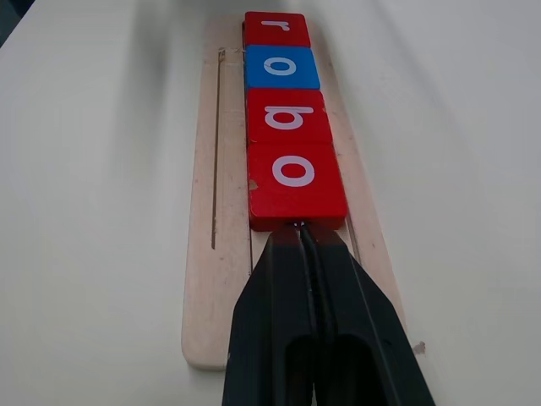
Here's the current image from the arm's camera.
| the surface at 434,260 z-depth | 0.119 m |
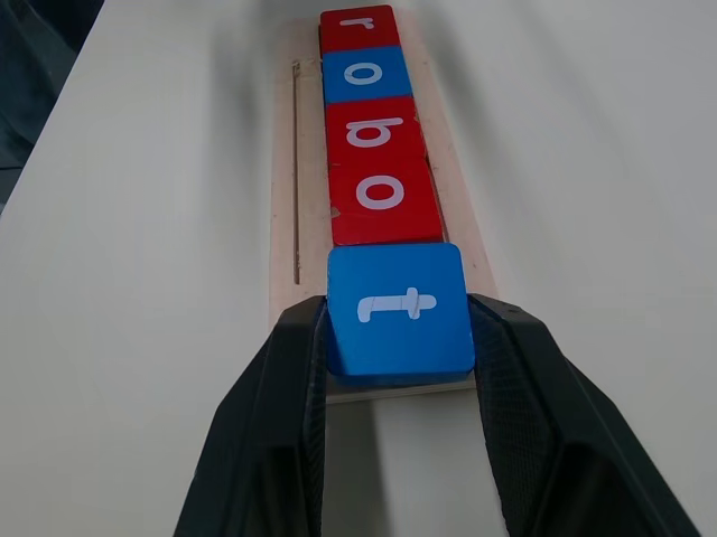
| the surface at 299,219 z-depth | 0.138 m |
